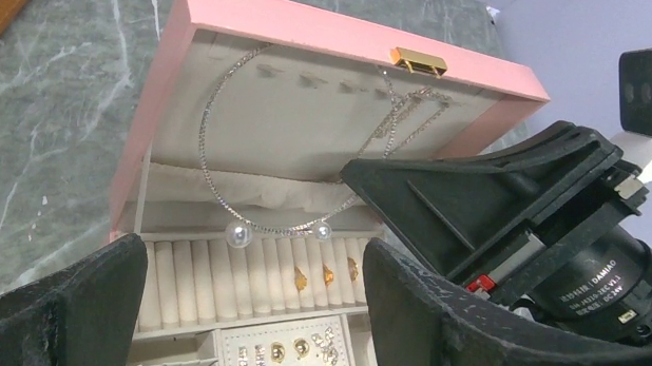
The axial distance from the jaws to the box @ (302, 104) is 116 mm.
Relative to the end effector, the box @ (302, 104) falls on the right.
